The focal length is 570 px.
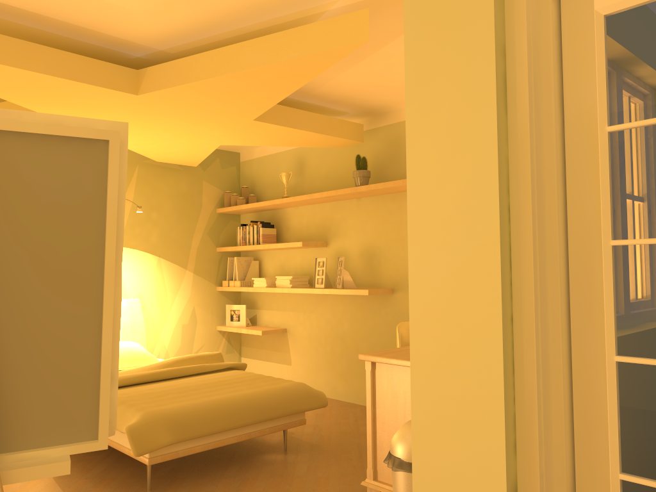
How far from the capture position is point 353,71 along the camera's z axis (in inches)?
144

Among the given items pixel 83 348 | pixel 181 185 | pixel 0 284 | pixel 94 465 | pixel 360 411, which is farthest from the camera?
pixel 181 185

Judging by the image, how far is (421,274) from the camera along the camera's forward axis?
1.87 metres

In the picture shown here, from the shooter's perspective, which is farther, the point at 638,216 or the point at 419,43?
the point at 419,43

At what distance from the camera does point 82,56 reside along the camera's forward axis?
307cm

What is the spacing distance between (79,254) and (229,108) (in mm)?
2562

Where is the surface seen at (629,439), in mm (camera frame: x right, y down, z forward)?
(845, 543, 1593)

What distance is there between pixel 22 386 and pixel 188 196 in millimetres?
4586

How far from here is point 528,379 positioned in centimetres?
166

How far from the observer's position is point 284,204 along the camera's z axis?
5.16m

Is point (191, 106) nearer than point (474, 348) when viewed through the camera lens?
No

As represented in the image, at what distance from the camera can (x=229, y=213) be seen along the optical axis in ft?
19.5

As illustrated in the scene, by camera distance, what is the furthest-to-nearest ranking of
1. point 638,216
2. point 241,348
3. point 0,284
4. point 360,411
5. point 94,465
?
point 241,348 → point 360,411 → point 94,465 → point 638,216 → point 0,284

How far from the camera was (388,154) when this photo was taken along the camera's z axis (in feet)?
15.1

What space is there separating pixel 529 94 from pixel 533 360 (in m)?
0.78

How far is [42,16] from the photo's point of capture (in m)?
2.81

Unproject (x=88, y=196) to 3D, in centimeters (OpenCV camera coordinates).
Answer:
(-49, -10, 117)

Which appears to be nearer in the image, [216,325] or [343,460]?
[343,460]

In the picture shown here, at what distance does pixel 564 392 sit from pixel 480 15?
116 cm

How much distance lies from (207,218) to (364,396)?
2.41 metres

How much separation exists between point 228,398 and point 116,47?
2.07 metres

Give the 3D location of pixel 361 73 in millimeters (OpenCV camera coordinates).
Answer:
(218, -1120, 3684)

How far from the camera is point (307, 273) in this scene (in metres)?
5.27
